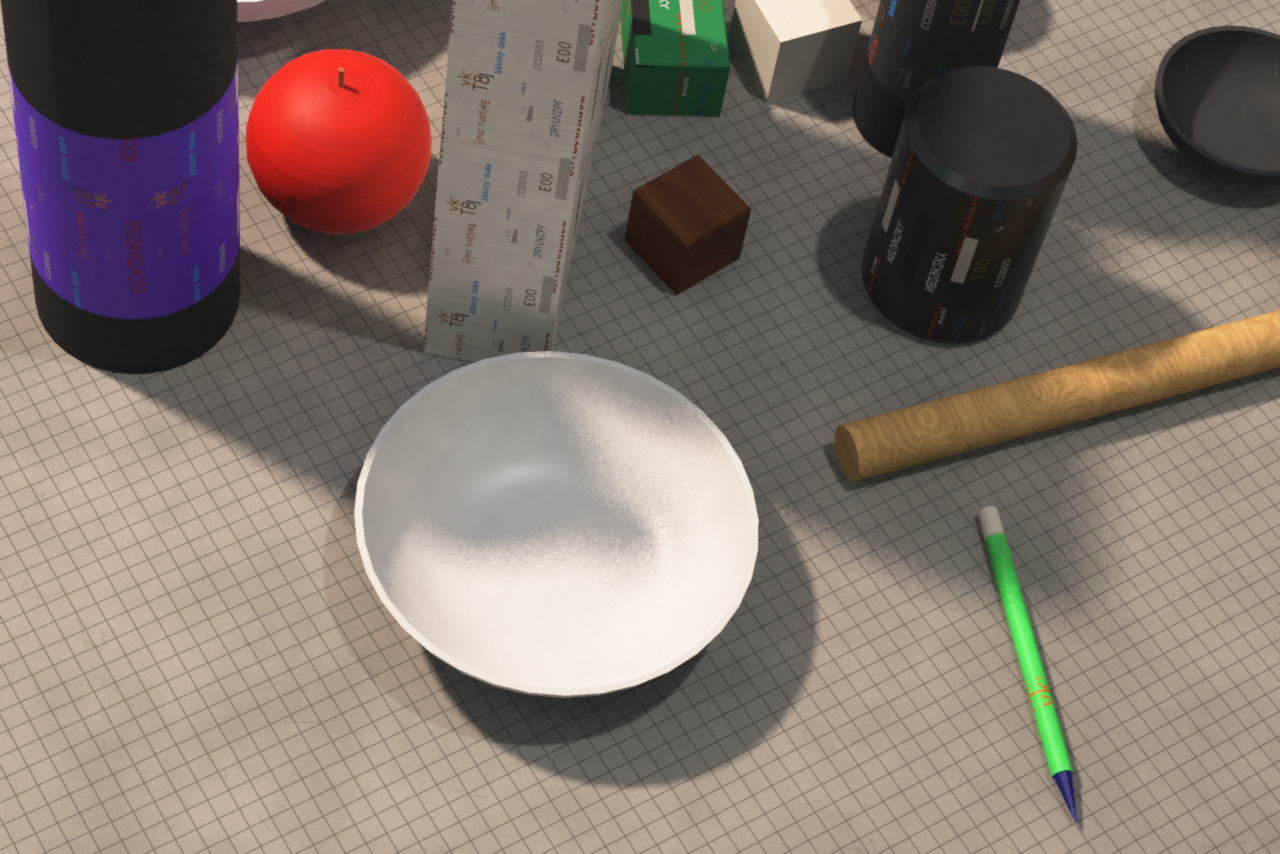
Distance, the bowl at (x=1224, y=102) to the can at (x=967, y=203) (centimeters)?
Answer:
24.1 centimetres
Depth-wise, the bowl at (x=1224, y=102) or the pen at (x=1028, y=654): which comes first?
Answer:
the pen
Would you say the surface at (x=629, y=738) lies more than 150 centimetres from where the camera is?
Answer:
nope
whether the surface at (x=118, y=243) is farther from the viewer than the surface at (x=874, y=156)
Answer:
nope
Find the depth of the can at (x=967, y=203). Give it in centimeters.
Answer:
112.9 centimetres
Please tell me the depth of the surface at (x=644, y=561) as seen from the camera. Give it in centimeters.
Answer:
112.6 centimetres
dist the pen at (x=1028, y=654) to the surface at (x=306, y=725) (centimeters)?
Answer:
29.7 centimetres
i need the depth for the surface at (x=604, y=506)
Give it in centimeters.
Answer:
113.9 centimetres
